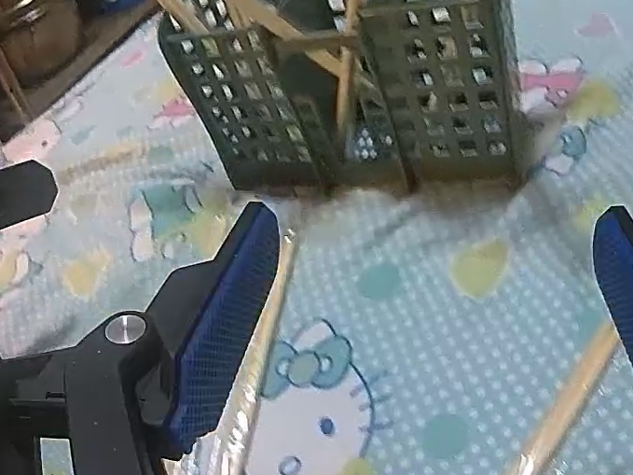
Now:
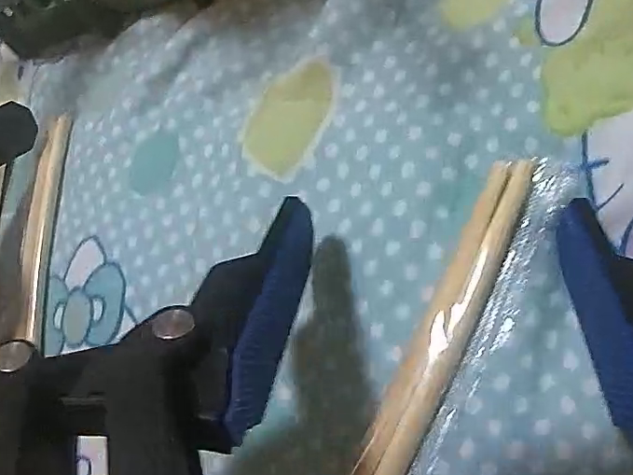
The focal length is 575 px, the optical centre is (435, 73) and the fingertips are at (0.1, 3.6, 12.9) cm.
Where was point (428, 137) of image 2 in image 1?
[568, 288]
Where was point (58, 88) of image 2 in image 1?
[285, 219]
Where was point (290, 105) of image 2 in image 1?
[480, 261]
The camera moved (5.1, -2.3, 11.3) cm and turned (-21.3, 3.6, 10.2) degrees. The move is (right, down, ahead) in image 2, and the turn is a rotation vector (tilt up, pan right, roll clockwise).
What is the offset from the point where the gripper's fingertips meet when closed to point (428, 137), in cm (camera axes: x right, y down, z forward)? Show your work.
Match in image 1: (568, 288)
Lens distortion: too large to triangulate
Depth by eye: about 13.6 cm
Right of the camera = (x - centre x) * depth / focal length = (428 - 435) * 13.6 / 575 = -0.2 cm
Down from the camera = (y - centre y) * depth / focal length = (137 - 73) * 13.6 / 575 = 1.5 cm
Offset = (right, down, depth) - fingertips = (-0.2, 1.5, 13.6) - (0.1, 3.6, 12.9) = (-0.3, -2.1, 0.7) cm
Is that point where the fingertips would close? no
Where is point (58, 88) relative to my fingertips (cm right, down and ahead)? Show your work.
Match in image 1: (285, 219)
Lens distortion: too large to triangulate
Depth by eye: about 19.1 cm
Right of the camera: about -14.9 cm
Down from the camera: about 0.6 cm
Offset = (right, down, depth) - fingertips = (-14.9, 0.6, 19.1) - (0.1, 3.6, 12.9) = (-15.0, -3.0, 6.2) cm
Is that point where the fingertips would close? no
